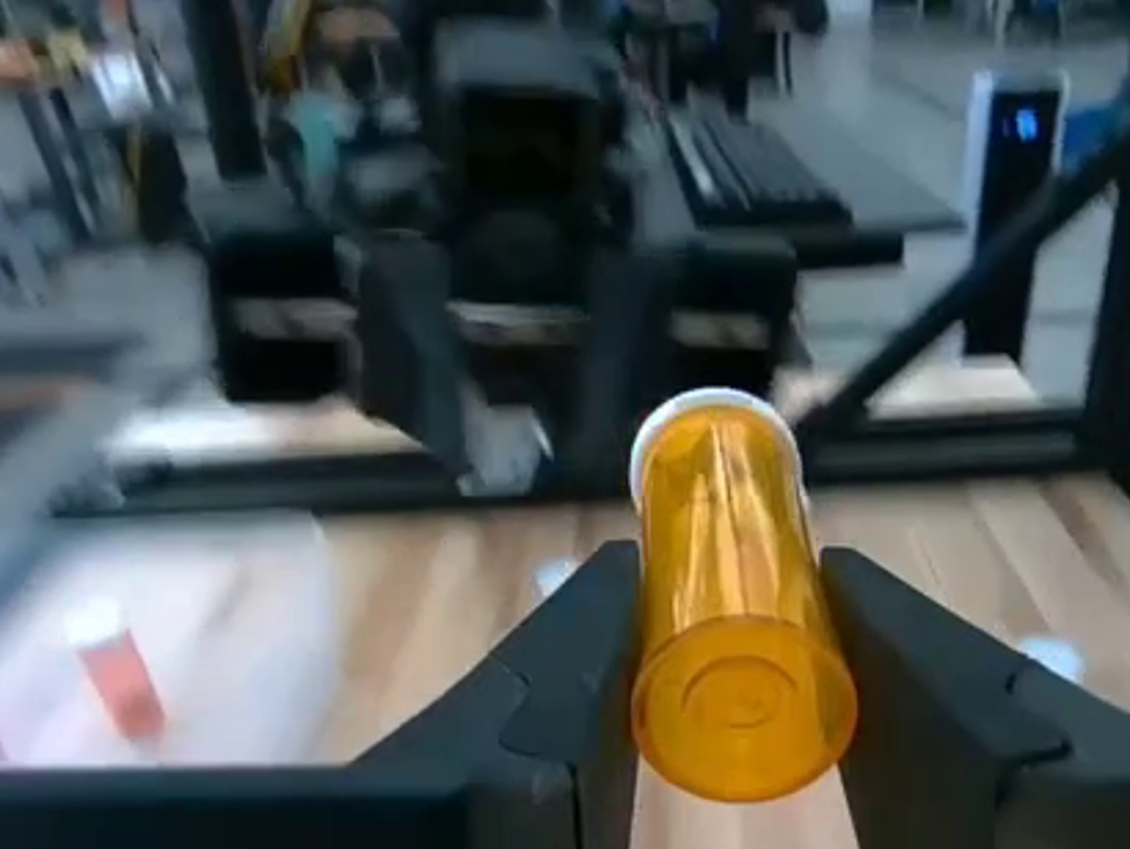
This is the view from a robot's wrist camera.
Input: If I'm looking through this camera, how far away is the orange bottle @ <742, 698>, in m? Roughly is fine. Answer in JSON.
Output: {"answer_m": 0.08}
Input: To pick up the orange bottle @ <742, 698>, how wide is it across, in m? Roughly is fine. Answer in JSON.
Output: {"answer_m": 0.02}
